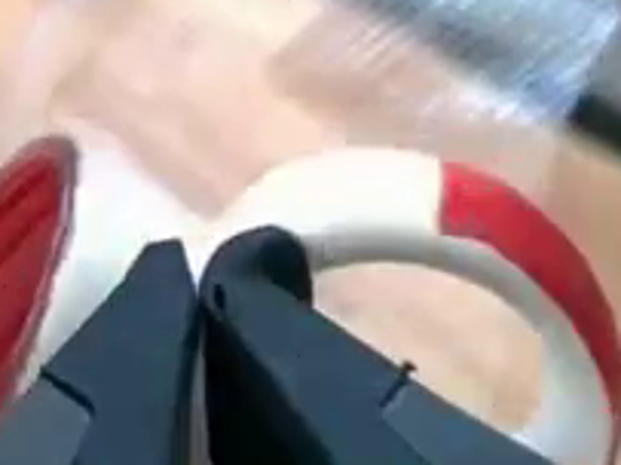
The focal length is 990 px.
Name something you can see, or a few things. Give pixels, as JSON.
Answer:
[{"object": "handle", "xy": [301, 224]}]

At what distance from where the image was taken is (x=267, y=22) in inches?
18.47

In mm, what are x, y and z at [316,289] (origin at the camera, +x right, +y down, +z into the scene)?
(0, 22, 404)

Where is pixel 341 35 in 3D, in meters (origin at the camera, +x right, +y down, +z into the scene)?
(0.012, -0.089, 0.452)

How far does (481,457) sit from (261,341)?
0.02 metres

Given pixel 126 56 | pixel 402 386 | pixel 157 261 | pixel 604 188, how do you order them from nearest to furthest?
pixel 402 386 < pixel 157 261 < pixel 604 188 < pixel 126 56

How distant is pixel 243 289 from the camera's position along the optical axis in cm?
9.4

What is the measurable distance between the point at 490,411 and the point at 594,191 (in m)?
0.09

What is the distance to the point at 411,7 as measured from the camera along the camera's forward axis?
445 mm

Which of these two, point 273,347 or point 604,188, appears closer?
point 273,347

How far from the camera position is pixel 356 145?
42.5cm

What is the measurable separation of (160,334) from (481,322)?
30.5 cm

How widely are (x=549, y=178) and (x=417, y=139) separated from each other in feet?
0.18

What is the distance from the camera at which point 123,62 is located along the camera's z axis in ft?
1.61

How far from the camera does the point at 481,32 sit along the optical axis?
429 mm

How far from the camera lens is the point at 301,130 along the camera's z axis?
0.44 meters

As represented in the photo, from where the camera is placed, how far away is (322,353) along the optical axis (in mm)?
82

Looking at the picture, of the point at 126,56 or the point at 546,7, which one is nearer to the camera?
the point at 546,7
